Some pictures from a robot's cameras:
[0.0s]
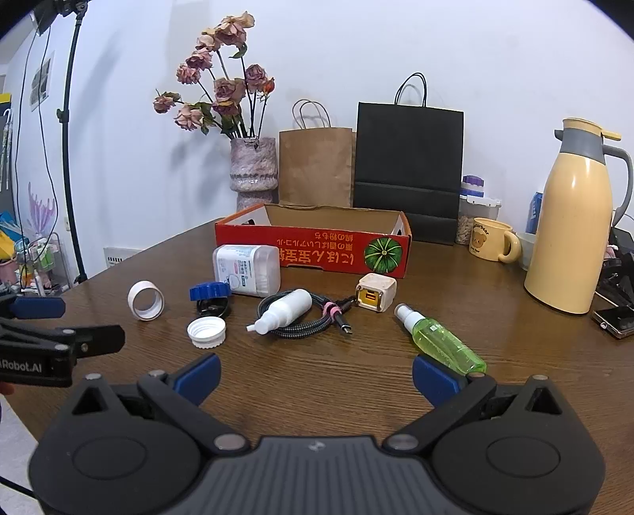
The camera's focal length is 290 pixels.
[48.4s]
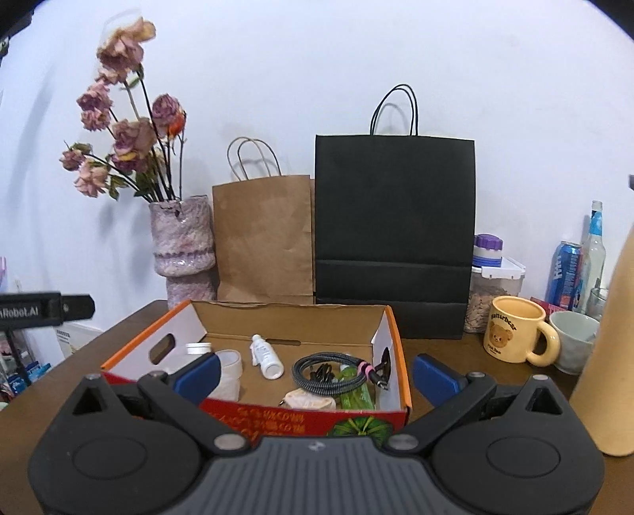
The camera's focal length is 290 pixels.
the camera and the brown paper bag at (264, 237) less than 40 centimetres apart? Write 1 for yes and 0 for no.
0
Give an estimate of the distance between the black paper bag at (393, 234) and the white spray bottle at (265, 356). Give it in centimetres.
about 26.3 centimetres
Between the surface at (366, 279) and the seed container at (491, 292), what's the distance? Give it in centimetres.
about 22.1 centimetres
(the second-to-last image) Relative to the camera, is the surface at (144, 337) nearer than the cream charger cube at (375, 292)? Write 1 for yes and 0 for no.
1
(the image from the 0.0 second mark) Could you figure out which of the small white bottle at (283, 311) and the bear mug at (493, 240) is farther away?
the bear mug
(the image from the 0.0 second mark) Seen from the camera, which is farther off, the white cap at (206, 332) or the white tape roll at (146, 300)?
the white tape roll
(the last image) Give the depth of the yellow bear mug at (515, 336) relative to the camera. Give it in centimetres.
about 36.2 centimetres
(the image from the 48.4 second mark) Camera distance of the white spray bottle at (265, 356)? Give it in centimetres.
about 38.8 centimetres
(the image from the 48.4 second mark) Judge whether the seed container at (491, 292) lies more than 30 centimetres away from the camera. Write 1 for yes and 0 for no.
1
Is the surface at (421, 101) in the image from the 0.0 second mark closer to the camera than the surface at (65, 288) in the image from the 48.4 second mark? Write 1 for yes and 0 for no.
1
